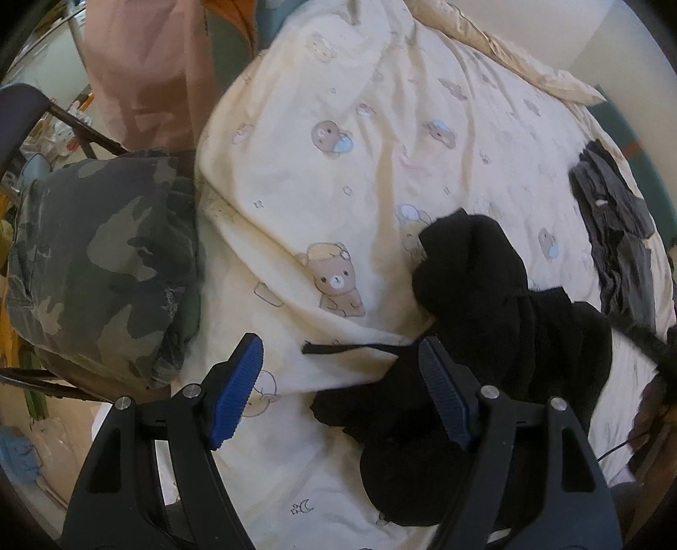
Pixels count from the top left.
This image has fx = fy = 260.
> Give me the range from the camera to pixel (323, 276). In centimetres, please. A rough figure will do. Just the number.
21
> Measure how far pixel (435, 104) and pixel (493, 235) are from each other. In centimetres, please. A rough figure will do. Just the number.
26
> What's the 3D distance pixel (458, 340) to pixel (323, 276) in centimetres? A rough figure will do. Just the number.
12
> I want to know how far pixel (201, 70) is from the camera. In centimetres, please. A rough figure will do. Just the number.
31
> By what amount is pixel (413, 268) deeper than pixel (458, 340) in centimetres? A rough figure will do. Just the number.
6
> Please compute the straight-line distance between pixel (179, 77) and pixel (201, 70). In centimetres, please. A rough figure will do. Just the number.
8
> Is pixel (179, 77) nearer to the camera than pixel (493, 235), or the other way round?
pixel (493, 235)
